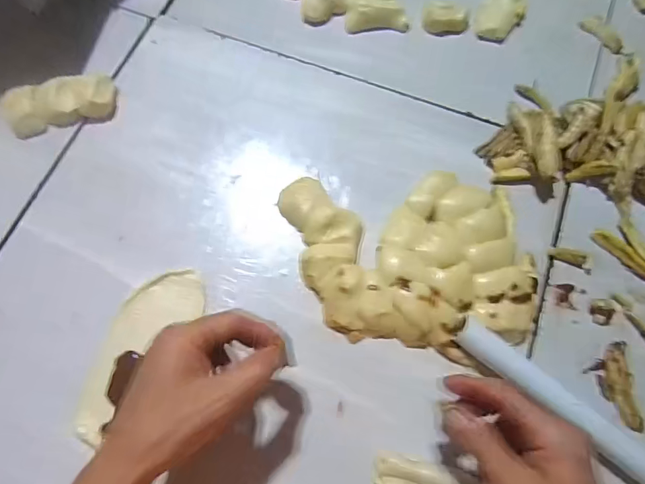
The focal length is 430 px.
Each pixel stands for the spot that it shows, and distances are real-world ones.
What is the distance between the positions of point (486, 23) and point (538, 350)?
368 millimetres

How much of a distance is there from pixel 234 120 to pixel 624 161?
1.321 feet

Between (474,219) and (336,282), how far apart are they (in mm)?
147

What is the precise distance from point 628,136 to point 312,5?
369 millimetres

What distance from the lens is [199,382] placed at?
265 millimetres

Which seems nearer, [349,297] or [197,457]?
[349,297]

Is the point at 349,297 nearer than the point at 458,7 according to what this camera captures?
Yes

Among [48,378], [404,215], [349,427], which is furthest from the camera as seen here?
[48,378]

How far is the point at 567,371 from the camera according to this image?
1.242 feet

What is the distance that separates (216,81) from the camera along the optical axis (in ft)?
1.554

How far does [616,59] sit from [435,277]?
35.2 centimetres

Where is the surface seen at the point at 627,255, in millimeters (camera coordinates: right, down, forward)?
(296, 13, 410)

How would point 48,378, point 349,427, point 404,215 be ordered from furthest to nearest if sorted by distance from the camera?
point 48,378
point 404,215
point 349,427

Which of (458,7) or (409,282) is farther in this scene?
(458,7)

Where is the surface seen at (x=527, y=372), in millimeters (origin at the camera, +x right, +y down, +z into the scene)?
(176, 112, 366)

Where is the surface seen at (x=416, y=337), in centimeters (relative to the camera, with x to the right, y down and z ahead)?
(8.3, 8.4, 37.6)

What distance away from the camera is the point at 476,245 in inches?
15.63

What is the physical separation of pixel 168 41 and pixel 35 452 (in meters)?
0.466

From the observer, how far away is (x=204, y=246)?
439 mm

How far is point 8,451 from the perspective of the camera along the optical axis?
434 millimetres

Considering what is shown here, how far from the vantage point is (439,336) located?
0.375 metres

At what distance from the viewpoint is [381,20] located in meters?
0.492

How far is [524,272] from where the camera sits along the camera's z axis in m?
0.394
